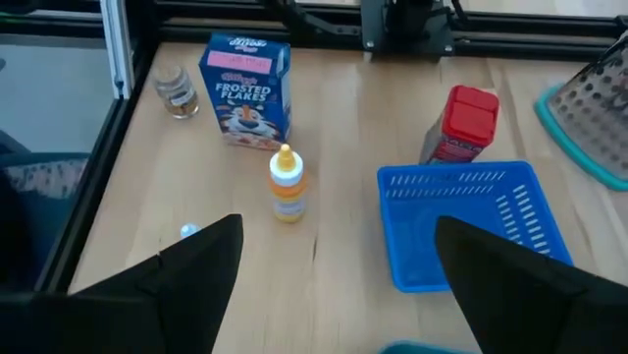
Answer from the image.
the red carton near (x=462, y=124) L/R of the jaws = right
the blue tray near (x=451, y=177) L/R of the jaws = right
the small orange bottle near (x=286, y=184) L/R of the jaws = left
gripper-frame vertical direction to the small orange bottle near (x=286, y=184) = down
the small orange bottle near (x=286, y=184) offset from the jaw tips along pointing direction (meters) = 0.145
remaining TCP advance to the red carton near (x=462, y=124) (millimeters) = 200
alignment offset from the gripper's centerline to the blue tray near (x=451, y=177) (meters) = 0.129 to the right, 0.058 down
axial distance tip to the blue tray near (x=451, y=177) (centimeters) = 20.2
